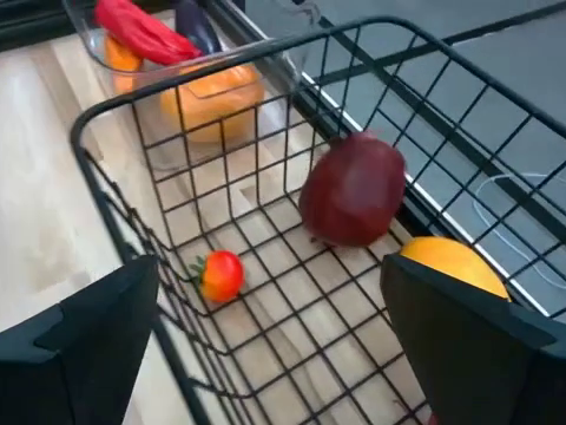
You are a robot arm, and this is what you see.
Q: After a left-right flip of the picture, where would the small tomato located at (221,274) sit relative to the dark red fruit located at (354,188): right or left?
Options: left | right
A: right
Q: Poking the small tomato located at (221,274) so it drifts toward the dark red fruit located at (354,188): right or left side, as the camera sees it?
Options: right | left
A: left
